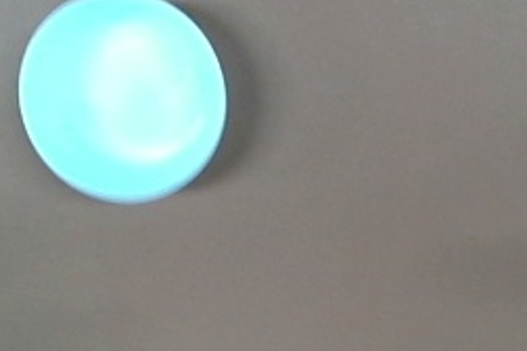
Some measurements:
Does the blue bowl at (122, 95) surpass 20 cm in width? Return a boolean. false
